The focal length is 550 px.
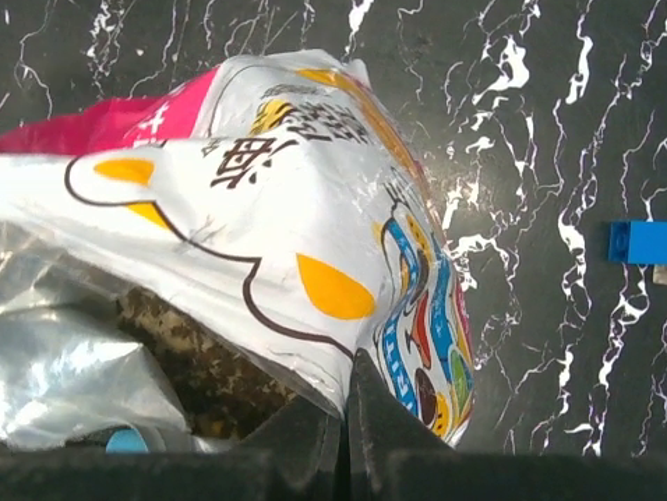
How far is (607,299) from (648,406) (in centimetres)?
9.9

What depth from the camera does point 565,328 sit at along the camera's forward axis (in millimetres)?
436

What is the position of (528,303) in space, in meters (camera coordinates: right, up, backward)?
(0.158, -0.043, -0.436)

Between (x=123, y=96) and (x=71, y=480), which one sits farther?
(x=123, y=96)

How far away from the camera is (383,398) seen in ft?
0.339

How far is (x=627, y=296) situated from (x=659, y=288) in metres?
0.027

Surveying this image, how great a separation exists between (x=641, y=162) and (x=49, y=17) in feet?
1.550

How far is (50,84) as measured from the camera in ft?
1.424

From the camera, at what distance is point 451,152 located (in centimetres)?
43.2

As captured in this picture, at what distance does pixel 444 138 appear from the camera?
43.2cm

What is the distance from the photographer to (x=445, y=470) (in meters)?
0.032

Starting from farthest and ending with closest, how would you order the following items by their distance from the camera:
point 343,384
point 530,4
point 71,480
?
point 530,4 → point 343,384 → point 71,480

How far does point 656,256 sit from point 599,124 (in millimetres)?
112

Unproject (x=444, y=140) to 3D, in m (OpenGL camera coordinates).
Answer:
(0.087, 0.086, -0.432)

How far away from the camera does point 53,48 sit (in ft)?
1.420

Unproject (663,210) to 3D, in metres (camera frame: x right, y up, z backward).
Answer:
(0.266, 0.033, -0.431)

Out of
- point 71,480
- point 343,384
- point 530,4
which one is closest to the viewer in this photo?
point 71,480

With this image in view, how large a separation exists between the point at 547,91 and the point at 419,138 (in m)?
0.107

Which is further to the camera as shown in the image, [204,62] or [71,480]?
[204,62]

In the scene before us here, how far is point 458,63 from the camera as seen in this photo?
0.429 metres

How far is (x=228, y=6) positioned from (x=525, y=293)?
0.322m

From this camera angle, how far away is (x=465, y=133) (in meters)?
0.431

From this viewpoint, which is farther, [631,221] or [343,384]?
[631,221]
